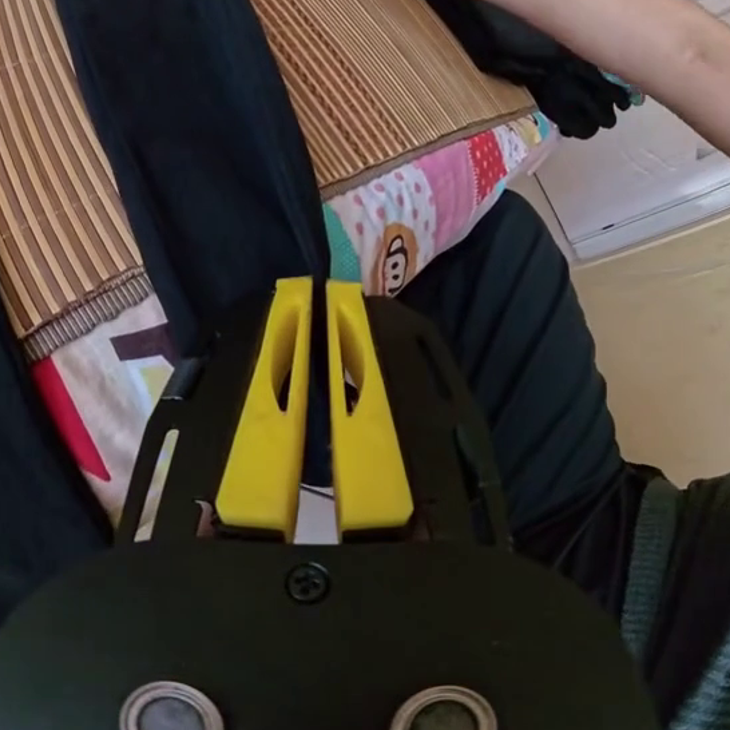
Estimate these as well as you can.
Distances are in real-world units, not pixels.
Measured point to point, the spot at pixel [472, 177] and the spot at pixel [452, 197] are eight centimetres apart.
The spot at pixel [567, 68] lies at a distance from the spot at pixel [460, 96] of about forty-five centimetres.
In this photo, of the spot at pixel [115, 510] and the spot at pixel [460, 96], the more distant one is the spot at pixel [460, 96].
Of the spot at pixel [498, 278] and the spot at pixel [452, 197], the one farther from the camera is the spot at pixel [498, 278].
